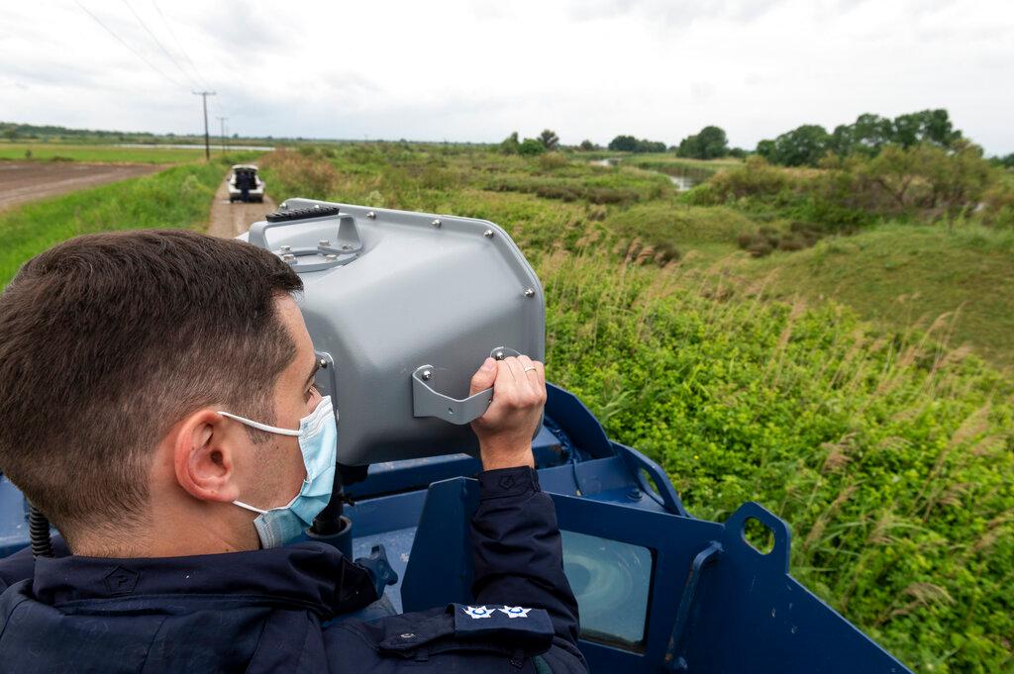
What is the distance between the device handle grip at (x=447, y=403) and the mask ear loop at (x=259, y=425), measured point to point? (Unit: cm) They're about 25.7 centimeters apart.
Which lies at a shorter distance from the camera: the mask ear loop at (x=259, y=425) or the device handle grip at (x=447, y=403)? The mask ear loop is nearer the lens.
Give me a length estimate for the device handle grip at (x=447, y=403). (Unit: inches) Roughly 5.6 inches.
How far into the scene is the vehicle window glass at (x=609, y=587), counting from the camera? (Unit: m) That's 1.074 meters.
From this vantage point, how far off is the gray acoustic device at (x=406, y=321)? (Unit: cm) Approximately 86.8 centimeters.
